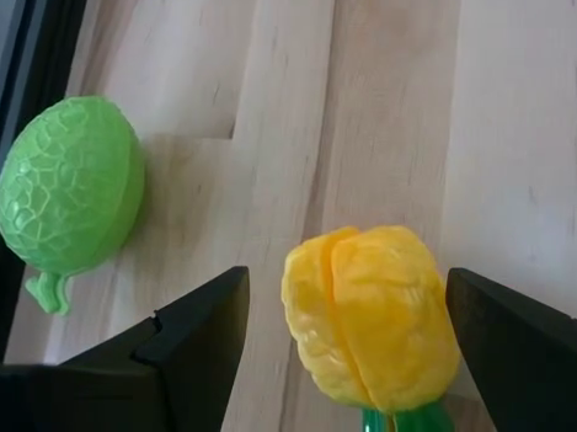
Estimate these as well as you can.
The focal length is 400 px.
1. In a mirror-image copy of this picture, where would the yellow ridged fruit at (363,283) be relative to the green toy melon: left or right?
left
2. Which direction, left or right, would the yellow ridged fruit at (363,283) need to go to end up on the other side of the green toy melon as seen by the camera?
left
